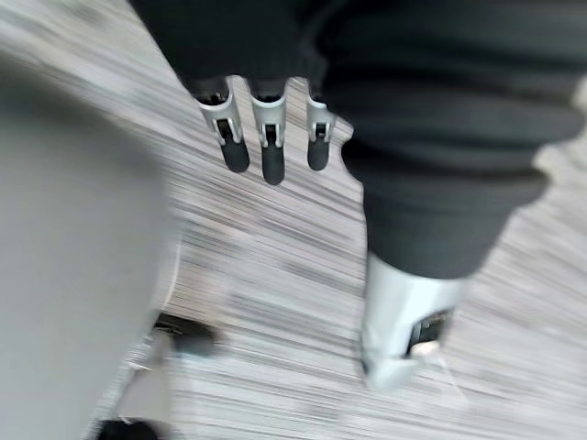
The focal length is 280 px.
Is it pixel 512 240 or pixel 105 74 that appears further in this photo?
pixel 512 240

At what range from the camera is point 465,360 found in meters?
0.739

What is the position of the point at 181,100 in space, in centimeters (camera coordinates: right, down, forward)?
(-22.7, -24.0, 52.8)

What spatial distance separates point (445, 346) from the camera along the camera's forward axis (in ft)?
2.365

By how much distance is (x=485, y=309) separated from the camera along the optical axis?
0.748m

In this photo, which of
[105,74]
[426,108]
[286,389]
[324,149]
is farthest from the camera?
[286,389]

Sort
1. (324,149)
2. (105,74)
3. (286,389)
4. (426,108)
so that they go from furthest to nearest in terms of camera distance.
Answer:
1. (286,389)
2. (105,74)
3. (324,149)
4. (426,108)

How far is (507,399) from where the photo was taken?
78.2 cm

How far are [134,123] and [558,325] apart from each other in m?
1.209

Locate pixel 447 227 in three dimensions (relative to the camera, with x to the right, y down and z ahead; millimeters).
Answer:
(35, 0, 66)

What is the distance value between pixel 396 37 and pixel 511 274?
0.923 metres

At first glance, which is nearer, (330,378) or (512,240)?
(330,378)

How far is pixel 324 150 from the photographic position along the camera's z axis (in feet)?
0.534

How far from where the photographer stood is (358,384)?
2.160 feet

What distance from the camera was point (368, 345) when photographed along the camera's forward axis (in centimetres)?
13.1

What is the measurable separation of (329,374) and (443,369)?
0.320 metres

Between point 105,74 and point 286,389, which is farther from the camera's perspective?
point 286,389

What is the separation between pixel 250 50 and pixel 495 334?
0.944 meters

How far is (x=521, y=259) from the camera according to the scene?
774 mm

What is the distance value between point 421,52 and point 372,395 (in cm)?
77.5

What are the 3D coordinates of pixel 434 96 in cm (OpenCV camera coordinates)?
(2.5, -2.5, 5.3)

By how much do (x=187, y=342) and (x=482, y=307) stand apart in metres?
0.736

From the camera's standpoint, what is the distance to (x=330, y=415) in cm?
64.1
